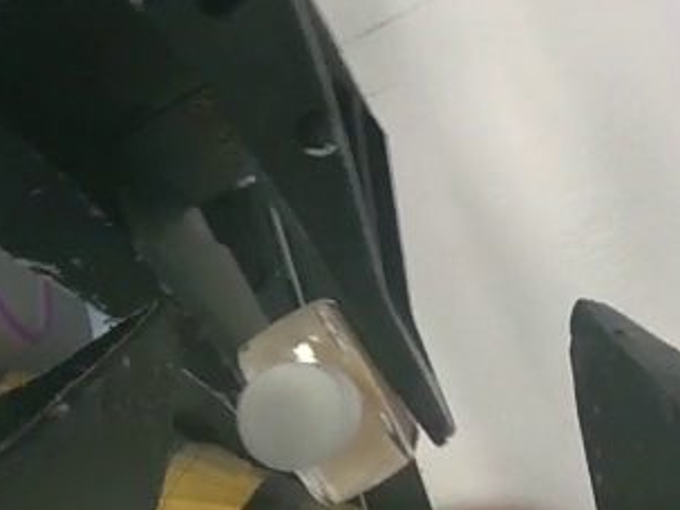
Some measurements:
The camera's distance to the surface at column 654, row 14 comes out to 462 millimetres.
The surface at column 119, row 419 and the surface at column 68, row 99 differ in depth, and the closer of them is the surface at column 119, row 419.
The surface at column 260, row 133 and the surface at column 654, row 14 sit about 378 millimetres from each other.
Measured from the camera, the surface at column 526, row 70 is 482 millimetres away.
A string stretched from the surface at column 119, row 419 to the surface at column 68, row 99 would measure 64 millimetres.
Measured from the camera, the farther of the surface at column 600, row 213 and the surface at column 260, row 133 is the surface at column 600, row 213.
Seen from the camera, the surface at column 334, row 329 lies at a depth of 171 millimetres.
